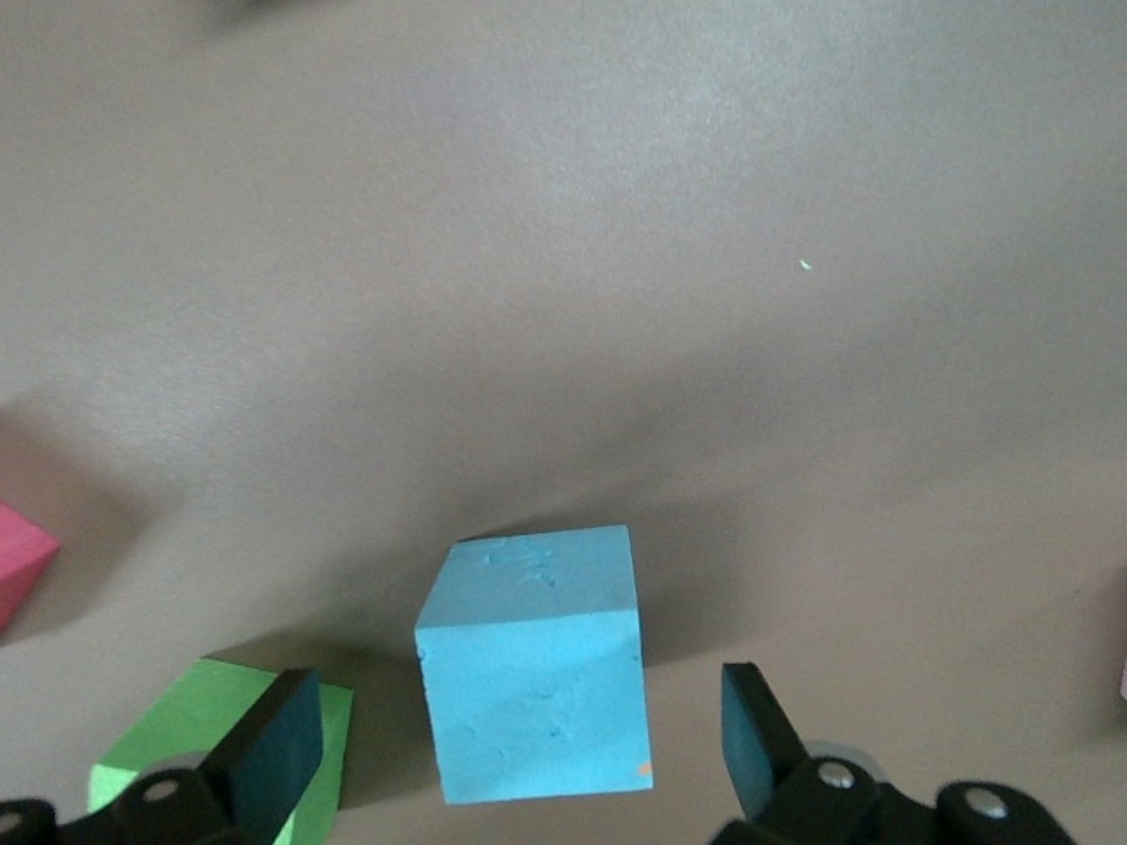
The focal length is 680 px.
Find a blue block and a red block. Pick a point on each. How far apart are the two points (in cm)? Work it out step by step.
Blue block: at (525, 632), depth: about 18.4 cm
Red block: at (29, 546), depth: about 23.6 cm
Gap across the image: about 17.8 cm
Depth gap = 23.6 - 18.4 = 5.2 cm
Total distance = sqrt(gap across the image^2 + depth gap^2) = sqrt(17.8^2 + 5.2^2) = 18.5 cm
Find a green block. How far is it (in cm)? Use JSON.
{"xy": [213, 694], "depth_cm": 23.8}
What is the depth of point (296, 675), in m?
0.14
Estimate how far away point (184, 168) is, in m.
0.21
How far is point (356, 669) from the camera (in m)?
0.26
